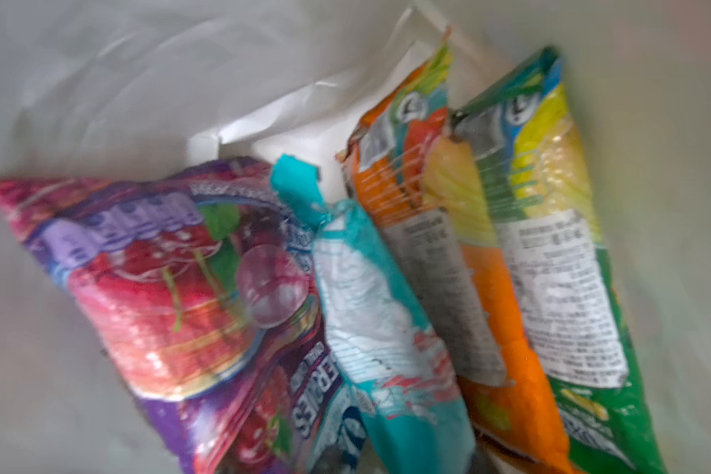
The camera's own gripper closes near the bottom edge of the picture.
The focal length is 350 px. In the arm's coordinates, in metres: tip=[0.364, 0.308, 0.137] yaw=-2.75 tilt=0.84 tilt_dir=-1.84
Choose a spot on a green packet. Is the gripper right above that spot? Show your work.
Green packet: pixel (517, 124)
Going straight down, the gripper lands at: (401, 461)
Gap right in the picture ≈ 0.034 m
Gap up in the picture ≈ 0.094 m
Picture right, in the arm's axes = (cos(yaw), sin(yaw)) = (cos(-2.75), sin(-2.75)) = (-0.924, -0.382)
Picture up, in the arm's axes = (-sin(yaw), cos(yaw)) = (0.382, -0.924)
Move = gap right × picture right + gap up × picture up = 0.034 × (-0.924, -0.382) + 0.094 × (0.382, -0.924) = (0.004, -0.100) m
Goal = tip + move = (0.364, 0.308) + (0.004, -0.100) = (0.368, 0.208) m
Length of the move = √(0.004² + (-0.100)²) = 0.100 m
Lined up (within 0.02 m)? 0.100 ≥ 0.02, so no
